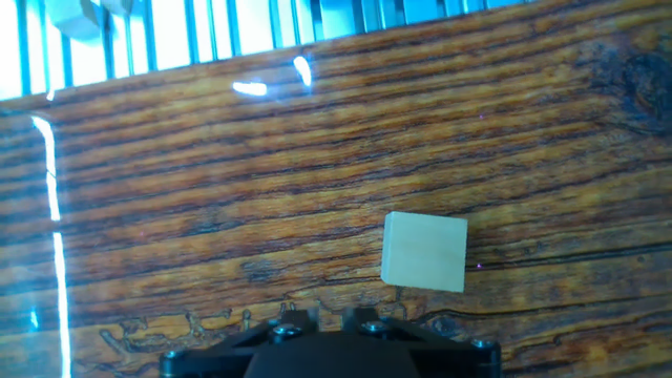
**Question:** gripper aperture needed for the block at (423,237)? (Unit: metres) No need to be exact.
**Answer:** Around 0.06 meters

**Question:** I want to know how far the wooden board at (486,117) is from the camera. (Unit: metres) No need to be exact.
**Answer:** Around 0.45 meters

